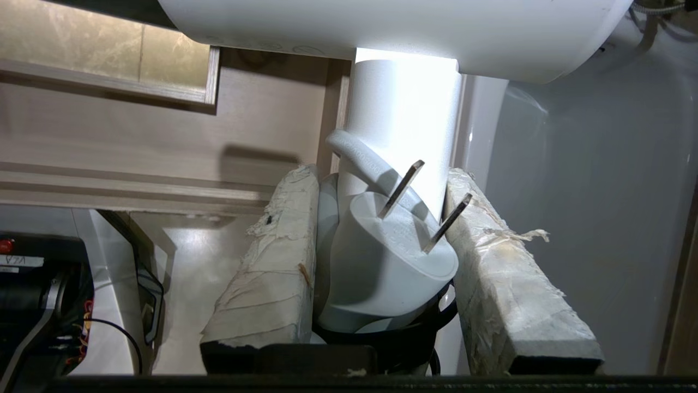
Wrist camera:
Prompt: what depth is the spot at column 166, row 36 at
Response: 90.0 centimetres.

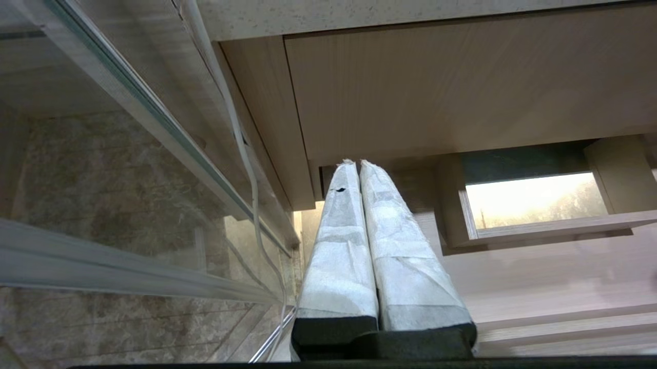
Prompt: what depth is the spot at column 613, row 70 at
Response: 40.5 centimetres.

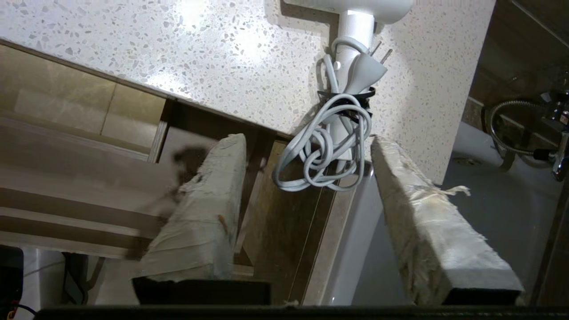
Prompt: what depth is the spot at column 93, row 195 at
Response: 71.1 centimetres.

